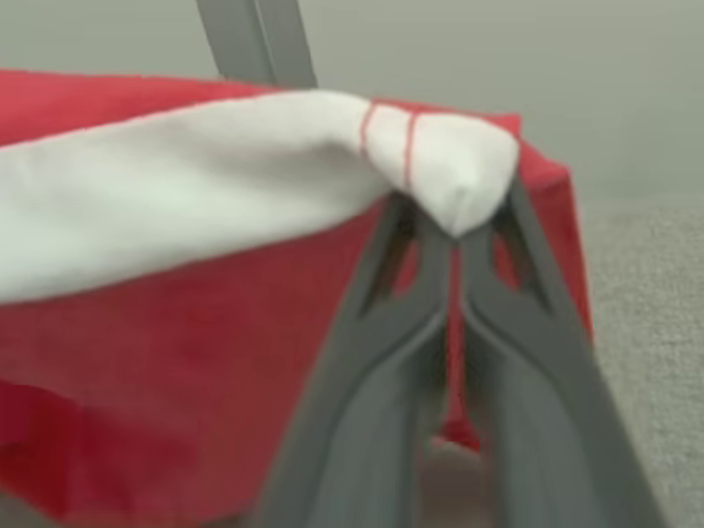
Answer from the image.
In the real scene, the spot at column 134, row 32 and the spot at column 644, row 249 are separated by 0.46 metres, point to point.
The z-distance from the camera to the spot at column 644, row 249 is 0.29 metres.
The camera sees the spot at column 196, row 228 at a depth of 0.12 metres.
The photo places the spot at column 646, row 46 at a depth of 0.55 metres.
